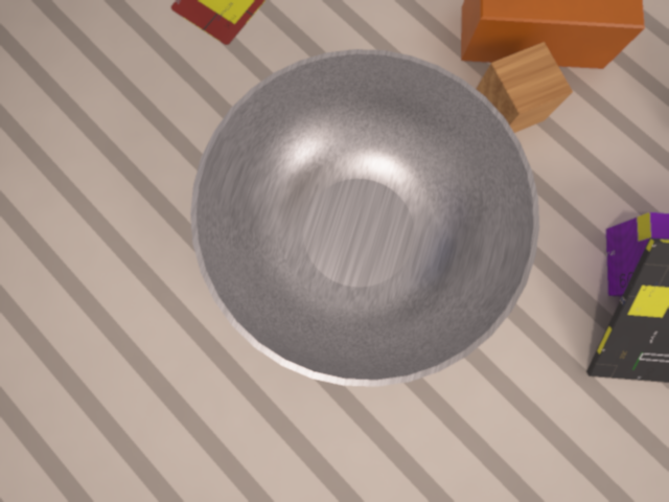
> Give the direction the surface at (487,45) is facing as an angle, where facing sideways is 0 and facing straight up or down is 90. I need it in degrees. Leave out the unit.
0
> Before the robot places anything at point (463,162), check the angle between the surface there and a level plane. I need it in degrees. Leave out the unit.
55
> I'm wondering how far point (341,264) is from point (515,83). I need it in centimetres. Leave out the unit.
15.6
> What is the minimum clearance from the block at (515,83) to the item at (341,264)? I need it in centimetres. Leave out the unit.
3.1
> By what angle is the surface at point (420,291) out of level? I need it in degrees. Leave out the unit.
35
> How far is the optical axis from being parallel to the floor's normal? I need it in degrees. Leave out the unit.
11
